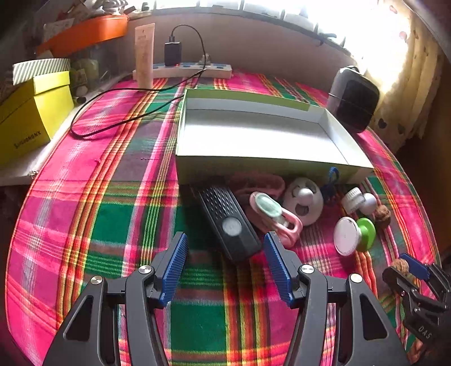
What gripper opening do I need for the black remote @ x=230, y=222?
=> Approx. 24 mm.
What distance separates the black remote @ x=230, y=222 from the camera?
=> Approx. 115 mm.
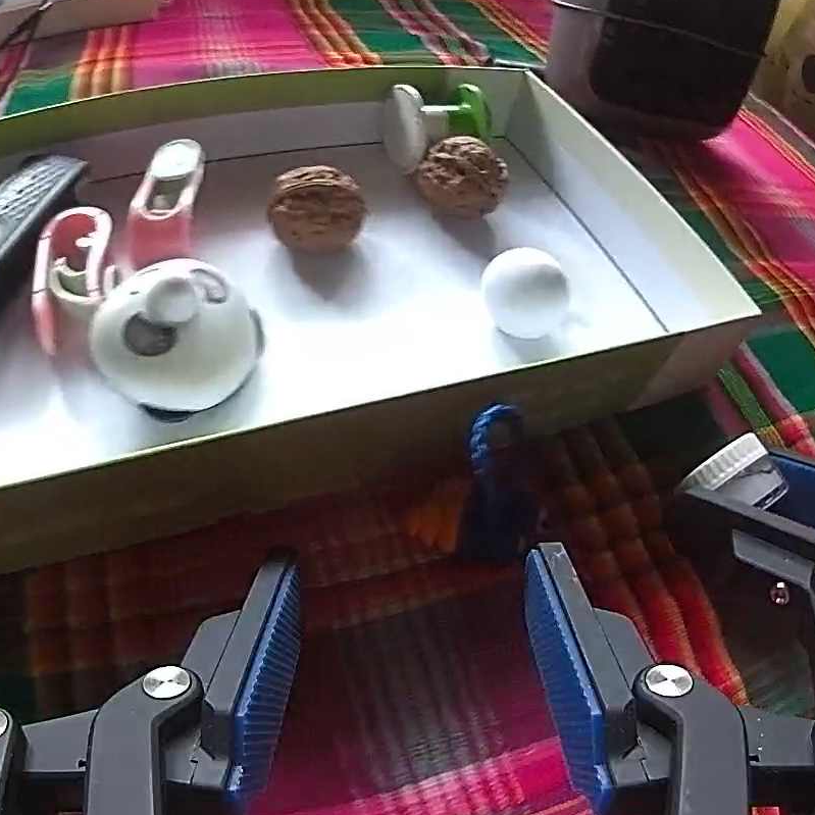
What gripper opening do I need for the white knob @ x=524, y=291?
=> Approx. 24 mm.
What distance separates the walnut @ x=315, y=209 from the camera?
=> Approx. 175 mm.
